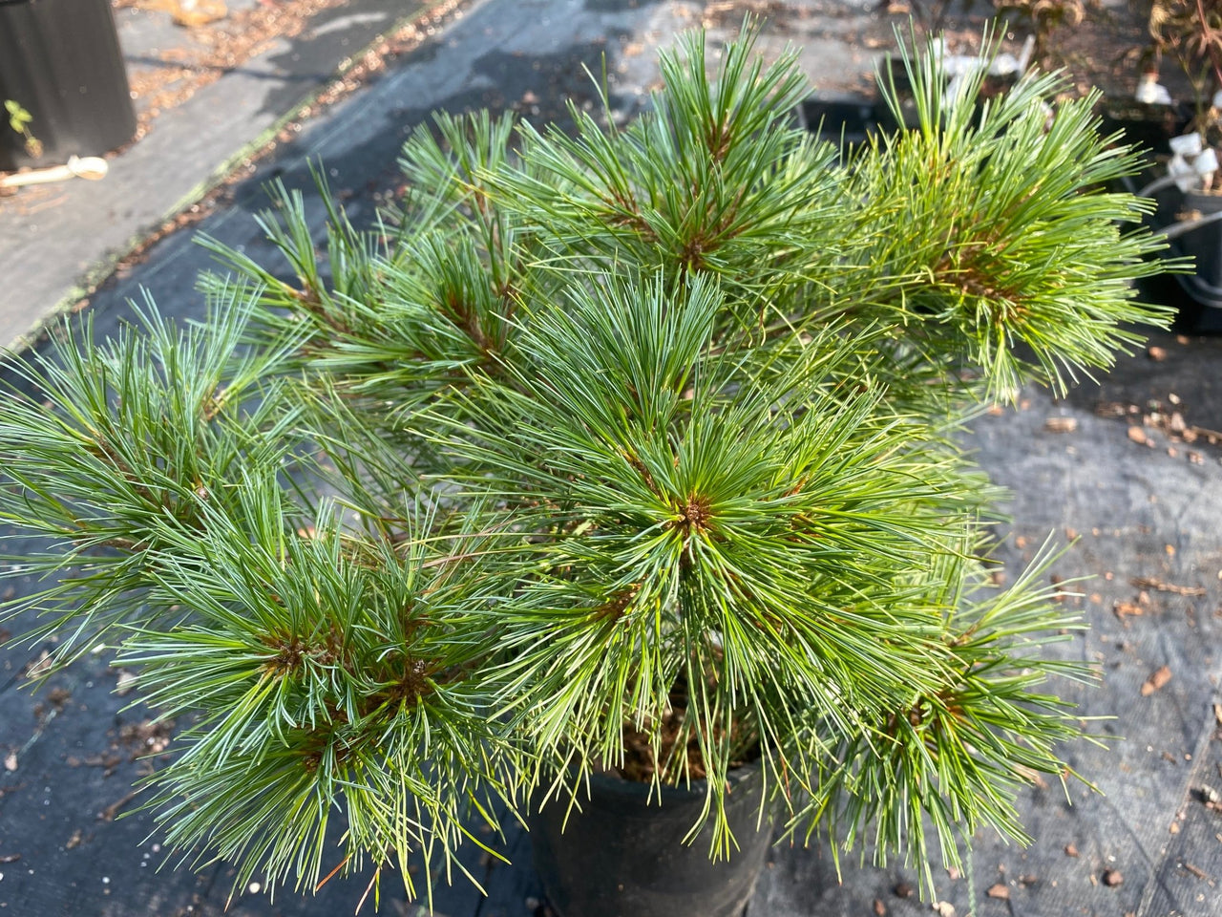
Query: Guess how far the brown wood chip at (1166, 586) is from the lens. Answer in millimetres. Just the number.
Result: 1052
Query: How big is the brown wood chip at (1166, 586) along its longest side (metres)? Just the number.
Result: 0.057
